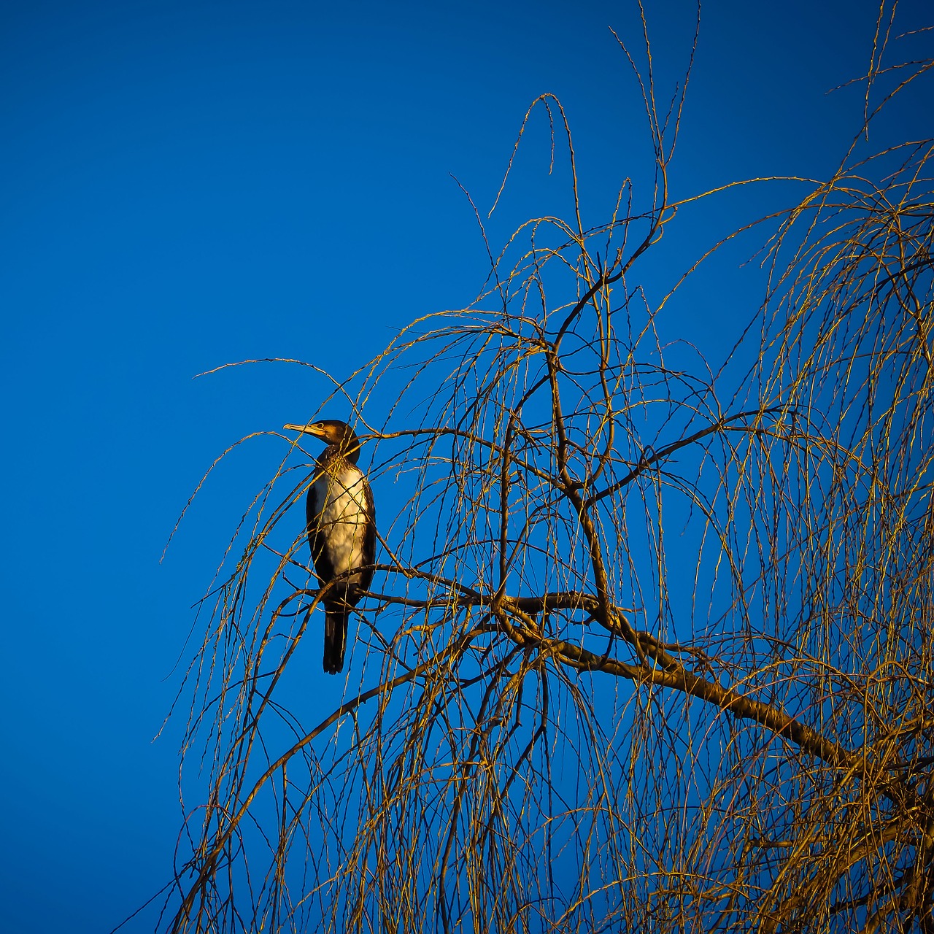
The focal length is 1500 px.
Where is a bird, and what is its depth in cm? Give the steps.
Location: (339, 530)
Endpoints: (333, 419), (341, 670)
Size in the image = √((341 − 333)² + (670 − 419)²) = 251 px
Physical size ≈ 63.0 cm
Depth = focal length × physical size / size in the image = 1500 × 63.0 / 251 = 376.5 cm
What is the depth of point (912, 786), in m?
2.323
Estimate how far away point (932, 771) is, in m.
2.307
